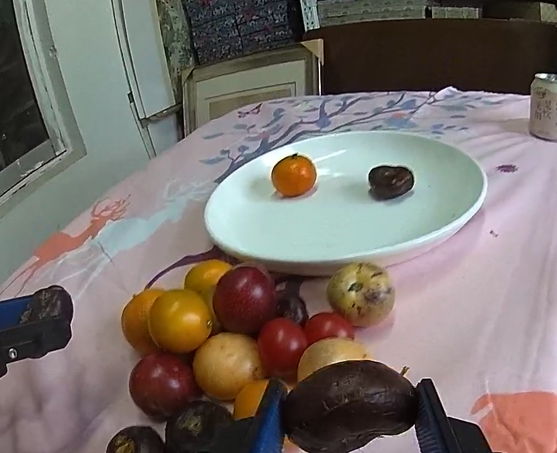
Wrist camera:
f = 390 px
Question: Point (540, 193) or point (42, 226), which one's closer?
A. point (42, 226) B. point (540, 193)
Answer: B.

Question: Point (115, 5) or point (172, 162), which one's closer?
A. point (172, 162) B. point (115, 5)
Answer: A.

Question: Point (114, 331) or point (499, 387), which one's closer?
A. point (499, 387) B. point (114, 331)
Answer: A.

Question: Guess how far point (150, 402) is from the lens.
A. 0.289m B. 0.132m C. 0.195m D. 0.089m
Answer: C.

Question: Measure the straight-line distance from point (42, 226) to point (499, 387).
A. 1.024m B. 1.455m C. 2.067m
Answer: B.

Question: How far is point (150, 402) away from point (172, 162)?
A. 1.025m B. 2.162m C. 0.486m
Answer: C.

